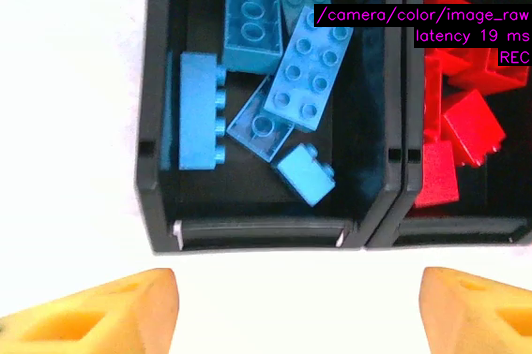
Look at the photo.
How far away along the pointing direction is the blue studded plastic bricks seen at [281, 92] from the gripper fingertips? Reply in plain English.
Estimated 12.2 centimeters.

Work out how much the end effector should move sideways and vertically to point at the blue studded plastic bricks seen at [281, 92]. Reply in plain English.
Move the gripper 0.7 centimeters left and 1.3 centimeters up.

